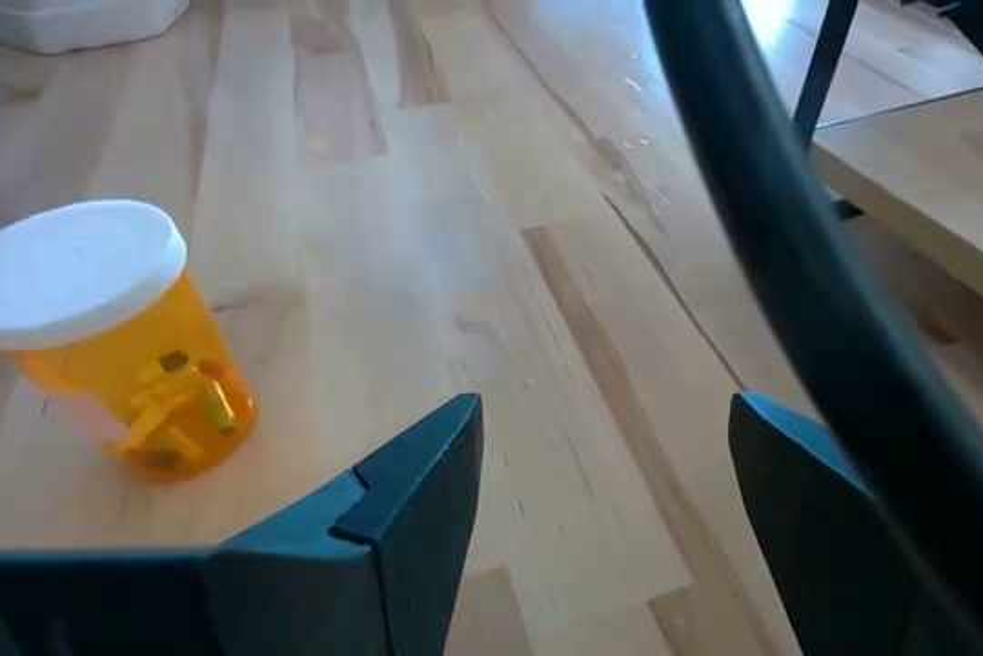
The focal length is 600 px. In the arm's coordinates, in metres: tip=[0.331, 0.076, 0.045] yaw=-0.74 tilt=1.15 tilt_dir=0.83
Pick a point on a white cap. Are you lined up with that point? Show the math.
White cap: at (86, 266)
Spot straight below the gripper: (610, 574)
Error right in the picture: about -0.119 m
Error up in the picture: about 0.039 m
Picture right, in the arm's axes = (cos(yaw), sin(yaw)) = (cos(-0.74), sin(-0.74)) = (0.738, -0.674)
Picture up, in the arm's axes = (-sin(yaw), cos(yaw)) = (0.674, 0.738)
Move = error right * picture right + error up * picture up = -0.119 * (0.738, -0.674) + 0.039 * (0.674, 0.738) = (-0.062, 0.109) m
New position = tip + move = (0.331, 0.076) + (-0.062, 0.109) = (0.269, 0.185) m
Distance to move = sqrt((-0.062)^2 + 0.109^2) = 0.125 m
Lined up (within 0.02 m)? 0.125 >= 0.02, so no
